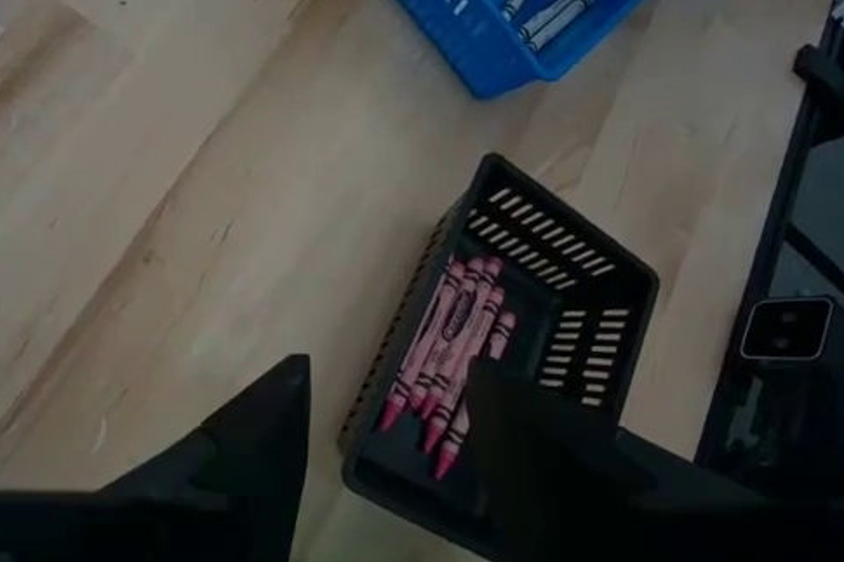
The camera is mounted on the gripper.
Work out how far left or right the black basket at pixel (578, 286) is from the claw. Write numbers in words.
Answer:
right: eleven centimetres
To point the jaws dead-on at the blue basket at pixel (451, 4), how much should they move horizontally and vertically in the gripper frame? Write numbers in words.
Answer:
right: four centimetres, up: nine centimetres
The red crayon at pixel (505, 324) is to the right of the end effector, true? (Y/N)
Answer:
Y
The magenta-red crayon at pixel (455, 314), left of the hand or right of it?
Answer:
right
What's the camera's distance to the black basket at pixel (578, 286)? Write numbers in words.
Answer:
thirty centimetres
